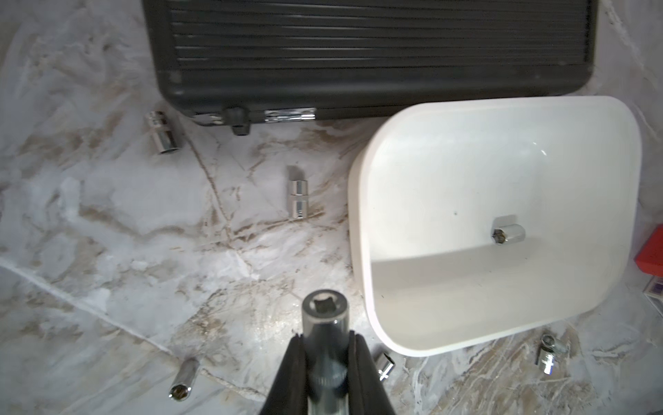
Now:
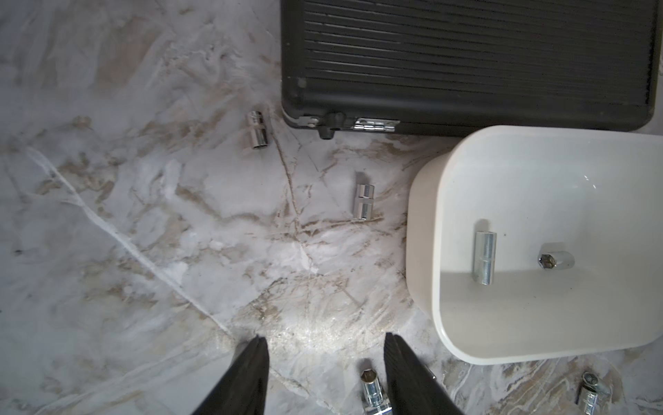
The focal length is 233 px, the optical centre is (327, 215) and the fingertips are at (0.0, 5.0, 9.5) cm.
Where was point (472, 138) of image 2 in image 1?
[394, 121]
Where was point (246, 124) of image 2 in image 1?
[148, 127]
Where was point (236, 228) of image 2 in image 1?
[159, 244]
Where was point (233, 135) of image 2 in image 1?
[136, 141]
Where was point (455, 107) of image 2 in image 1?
[372, 86]
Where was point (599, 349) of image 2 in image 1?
[553, 319]
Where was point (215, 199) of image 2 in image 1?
[129, 216]
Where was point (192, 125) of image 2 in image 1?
[83, 134]
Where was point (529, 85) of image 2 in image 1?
[454, 53]
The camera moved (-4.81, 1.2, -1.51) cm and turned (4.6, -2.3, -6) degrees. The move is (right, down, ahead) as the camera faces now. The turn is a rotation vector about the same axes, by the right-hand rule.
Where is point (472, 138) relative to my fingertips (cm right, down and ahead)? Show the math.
Match in image 1: (394, 121)
Lens distortion: small
With the camera's turn undone = (394, 121) rotated by (-4.6, 2.3, 6) degrees = (411, 149)
Parallax in x = 411 - 472 = -61 px
Pixels from centre = 411 - 327 = 84 px
Depth = (focal length × move right - pixels from centre × move ahead) / parallax = (233 × (-4.81) - 84 × (-1.51)) / (-61) = (-1120.73 - (-126.84)) / (-61) = -993.89 / (-61) = 16.3 cm
Right of the camera ≈ 10.1 cm
Down from the camera ≈ -5.1 cm
From the fingertips = (right, down, depth) - fingertips = (10.1, -5.1, 16.3) - (0.0, 5.0, 9.5) = (10.1, -10.1, 6.8) cm
Would the fingertips close on that exact spot? no
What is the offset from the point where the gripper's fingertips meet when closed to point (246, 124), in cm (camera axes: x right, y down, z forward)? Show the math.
Match in image 1: (148, 127)
Lens distortion: small
With the camera's turn undone = (148, 127) rotated by (-4.6, 2.3, 6) degrees = (176, 133)
Parallax in x = 176 - 246 = -70 px
Pixels from centre = 176 - 327 = -151 px
Depth = (focal length × move right - pixels from centre × move ahead) / parallax = (233 × (-4.81) - (-151) × (-1.51)) / (-70) = (-1120.73 - 228.01) / (-70) = -1348.74 / (-70) = 19.3 cm
Right of the camera ≈ -6.7 cm
Down from the camera ≈ -7.0 cm
From the fingertips = (right, down, depth) - fingertips = (-6.7, -7.0, 19.3) - (0.0, 5.0, 9.5) = (-6.7, -12.0, 9.8) cm
Would the fingertips close on that exact spot? no
